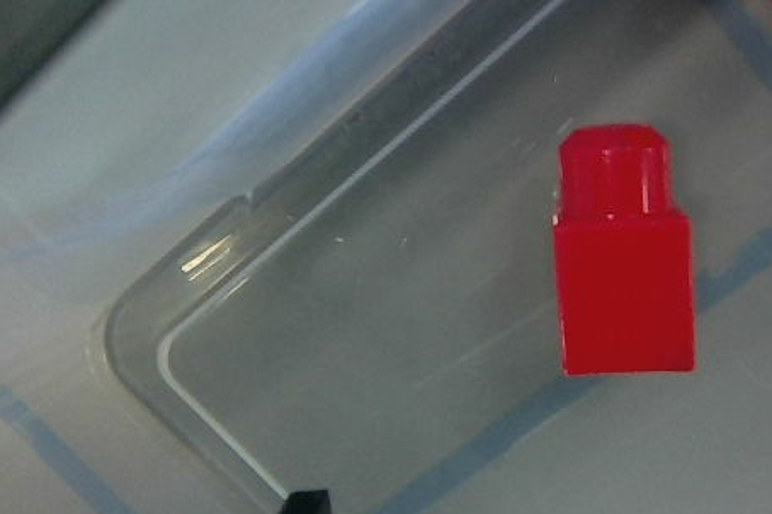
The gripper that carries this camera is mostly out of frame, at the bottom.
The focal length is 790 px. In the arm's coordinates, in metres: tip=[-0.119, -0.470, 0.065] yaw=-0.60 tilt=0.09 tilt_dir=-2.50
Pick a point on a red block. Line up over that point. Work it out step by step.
Red block: pixel (621, 230)
Going straight down, the gripper lands at: (557, 377)
Gap right in the image ≈ 0.013 m
Gap up in the image ≈ 0.050 m
Image right, in the arm's axes = (cos(yaw), sin(yaw)) = (cos(-0.60), sin(-0.60)) = (0.825, -0.565)
Image up, in the arm's axes = (-sin(yaw), cos(yaw)) = (0.565, 0.825)
Move = gap right * image right + gap up * image up = 0.013 * (0.825, -0.565) + 0.050 * (0.565, 0.825) = (0.039, 0.034) m
Target = tip + move = (-0.119, -0.470) + (0.039, 0.034) = (-0.080, -0.436) m
Length of the move = sqrt(0.039^2 + 0.034^2) = 0.052 m
Lined up already (within 0.02 m)? 0.052 >= 0.02, so no
